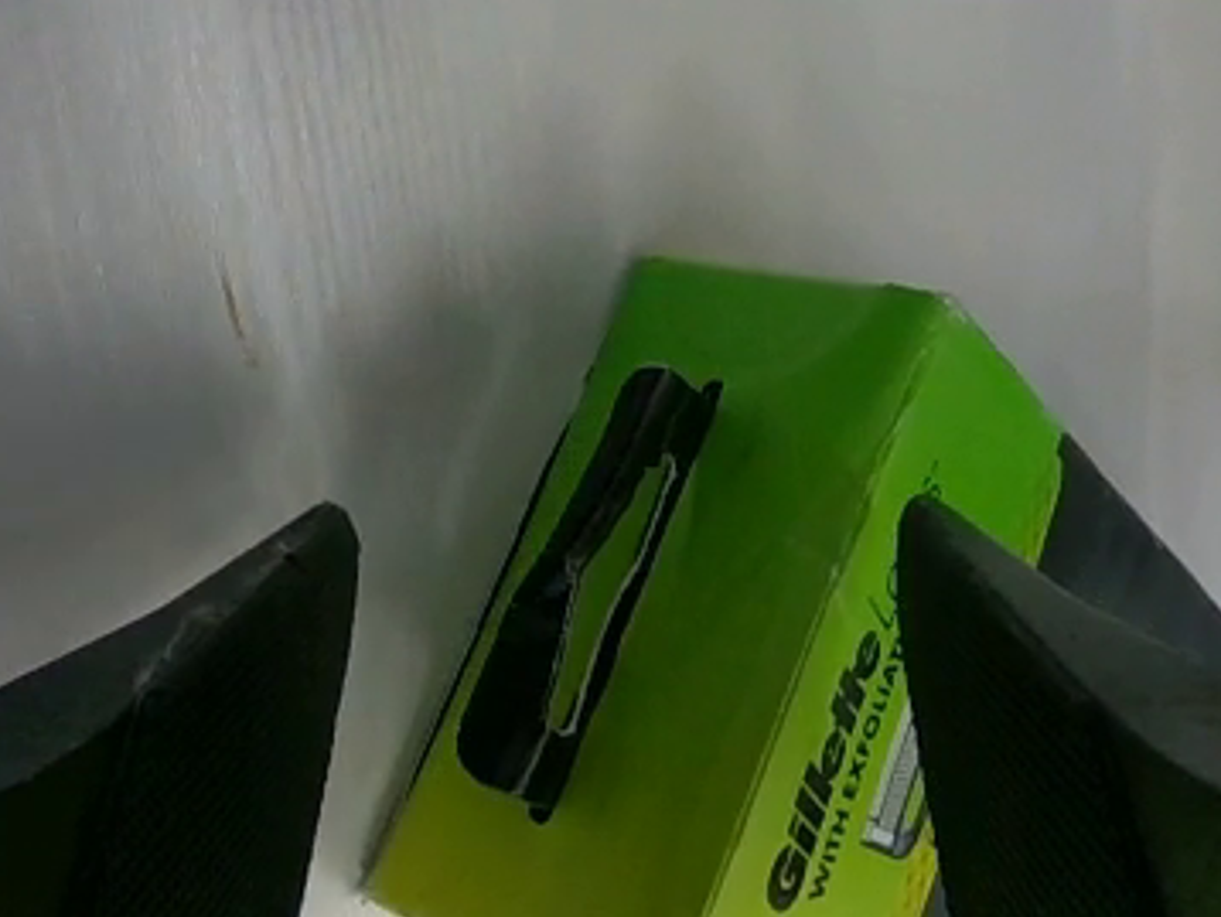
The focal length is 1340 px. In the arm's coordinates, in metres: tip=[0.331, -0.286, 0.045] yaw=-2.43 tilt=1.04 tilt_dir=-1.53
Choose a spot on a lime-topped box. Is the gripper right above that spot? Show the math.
Lime-topped box: at (663, 809)
Where the gripper would land: (544, 513)
Offset right in the image ≈ 0.005 m
Offset up in the image ≈ -0.033 m
Image right, in the arm's axes = (cos(yaw), sin(yaw)) = (cos(-2.43), sin(-2.43)) = (-0.757, -0.653)
Image up, in the arm's axes = (-sin(yaw), cos(yaw)) = (0.653, -0.757)
Move = offset right · image right + offset up · image up = 0.005 · (-0.757, -0.653) + (-0.033) · (0.653, -0.757) = (-0.025, 0.022) m
Goal = tip + move = (0.331, -0.286) + (-0.025, 0.022) = (0.306, -0.264) m
Length of the move = √((-0.025)² + 0.022²) = 0.033 m
Lined up (within 0.02 m)? 0.033 ≥ 0.02, so no
